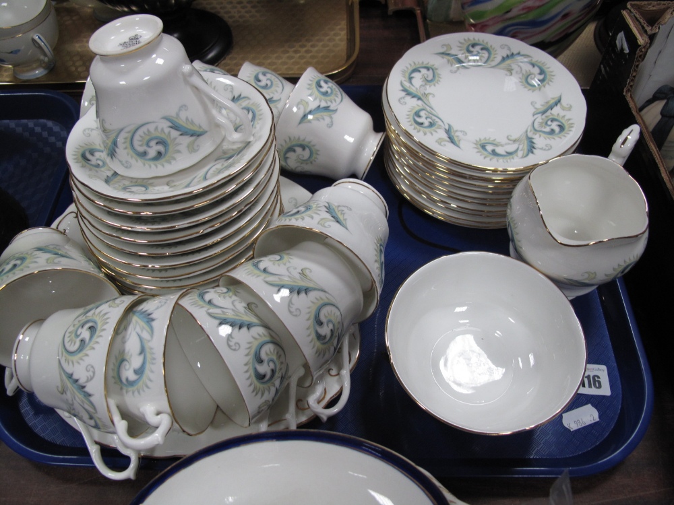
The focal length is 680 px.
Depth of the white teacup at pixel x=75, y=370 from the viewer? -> I'd say 0.35 meters.
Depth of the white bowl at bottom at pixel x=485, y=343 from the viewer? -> I'd say 0.46 meters.
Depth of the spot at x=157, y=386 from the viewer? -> I'd say 0.35 meters.
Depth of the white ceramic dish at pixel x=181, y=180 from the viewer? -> I'd say 0.41 meters.
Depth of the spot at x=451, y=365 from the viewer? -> I'd say 0.45 meters.
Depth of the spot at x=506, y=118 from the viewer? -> I'd say 0.51 meters.
